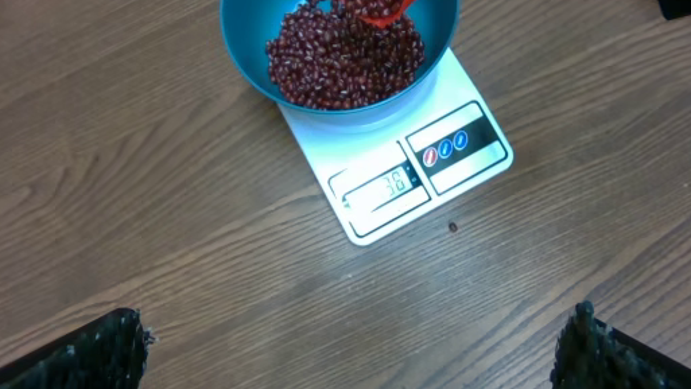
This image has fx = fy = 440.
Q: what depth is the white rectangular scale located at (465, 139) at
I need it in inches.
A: 14.1 inches.
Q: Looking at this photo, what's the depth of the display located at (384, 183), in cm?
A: 35.8 centimetres.
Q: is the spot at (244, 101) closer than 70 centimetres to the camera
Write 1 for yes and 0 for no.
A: 1
